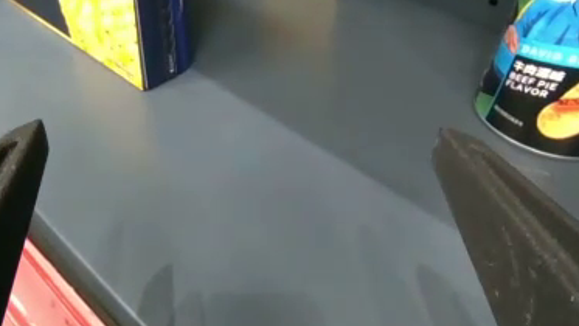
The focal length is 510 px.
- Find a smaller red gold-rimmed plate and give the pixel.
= No smaller red gold-rimmed plate visible.
- In this photo, does the spot at pixel (460, 264) lie less than 0.4 m from the point the shot was taken from? Write 1 for yes and 0 for no.
= 1
